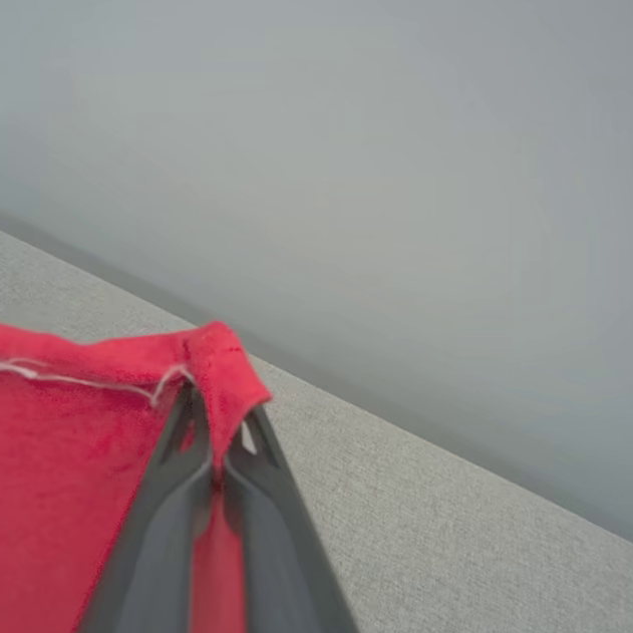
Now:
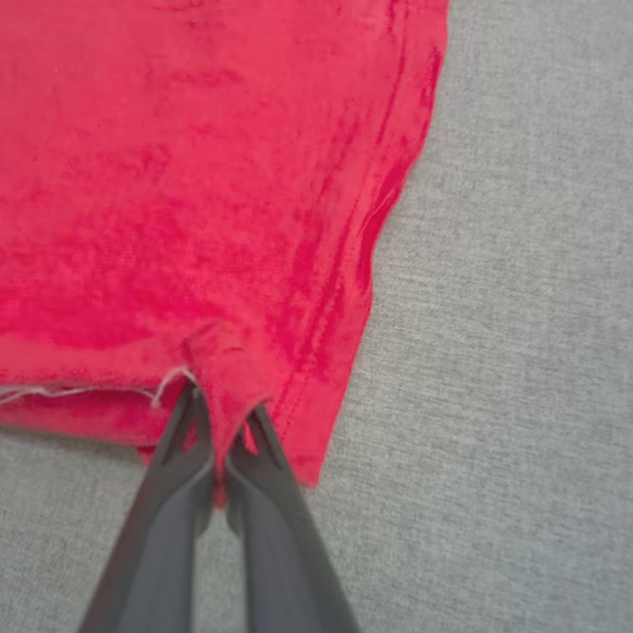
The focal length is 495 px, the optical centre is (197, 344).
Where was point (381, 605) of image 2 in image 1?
out of view
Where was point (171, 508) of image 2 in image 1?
on the gripper
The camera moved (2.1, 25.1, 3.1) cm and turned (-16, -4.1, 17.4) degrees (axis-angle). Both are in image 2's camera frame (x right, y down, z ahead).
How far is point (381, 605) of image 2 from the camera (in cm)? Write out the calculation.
In image 1: out of view, so can't triangulate
Depth ~ 13.8 cm
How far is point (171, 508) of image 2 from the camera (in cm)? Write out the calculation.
In image 1: it moves with the camera, so can't triangulate
Depth ~ 7.1 cm
